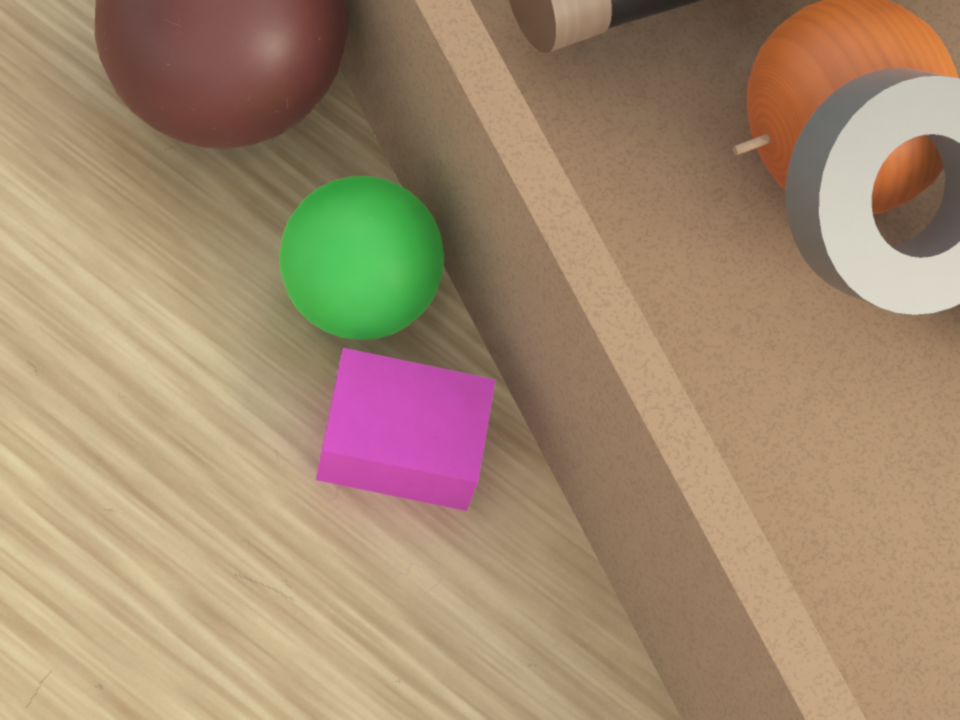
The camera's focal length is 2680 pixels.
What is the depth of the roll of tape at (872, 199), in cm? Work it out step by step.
Actual size ~ 6.0 cm
Edge pixels: (872, 72), (872, 304)
Size in pixels = 304 - 72 = 232 px
Depth = focal length * actual size / size in pixels = 2680 * 6.0 / 232 = 69.3 cm
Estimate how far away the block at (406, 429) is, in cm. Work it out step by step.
Actual size ~ 4.0 cm
Edge pixels: (329, 414), (483, 445)
Size in pixels = sqrt((483 - 329)**2 + (445 - 414)**2) = 157 px
Depth = focal length * actual size / size in pixels = 2680 * 4.0 / 157 = 68.3 cm
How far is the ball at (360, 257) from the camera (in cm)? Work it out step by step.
Actual size ~ 4.2 cm
Edge pixels: (303, 315), (419, 200)
Size in pixels = sqrt((419 - 303)**2 + (315 - 200)**2) = 163 px
Depth = focal length * actual size / size in pixels = 2680 * 4.2 / 163 = 69.1 cm
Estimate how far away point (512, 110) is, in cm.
66.1
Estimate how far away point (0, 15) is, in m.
0.738
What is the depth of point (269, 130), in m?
0.700
